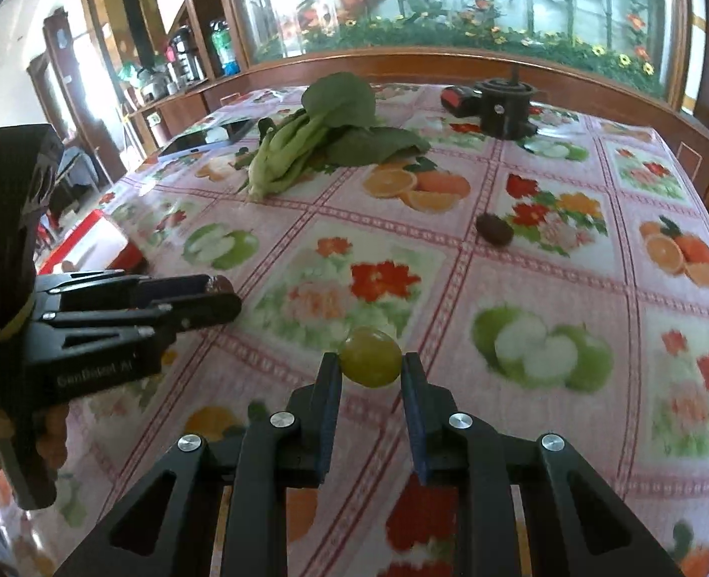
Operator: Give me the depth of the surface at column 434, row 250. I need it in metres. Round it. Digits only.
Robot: 0.19
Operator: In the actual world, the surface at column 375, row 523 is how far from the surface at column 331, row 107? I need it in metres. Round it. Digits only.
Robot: 0.34
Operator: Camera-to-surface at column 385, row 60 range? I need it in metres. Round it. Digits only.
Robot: 0.88
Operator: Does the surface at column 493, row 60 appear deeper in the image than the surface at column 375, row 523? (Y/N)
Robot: Y
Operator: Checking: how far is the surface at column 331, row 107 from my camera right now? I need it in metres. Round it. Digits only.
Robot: 0.28
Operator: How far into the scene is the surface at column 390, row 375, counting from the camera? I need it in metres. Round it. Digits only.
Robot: 0.11
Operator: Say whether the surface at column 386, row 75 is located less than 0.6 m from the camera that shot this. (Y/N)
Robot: N
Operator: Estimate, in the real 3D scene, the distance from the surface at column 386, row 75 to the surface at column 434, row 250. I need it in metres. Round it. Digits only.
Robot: 1.05
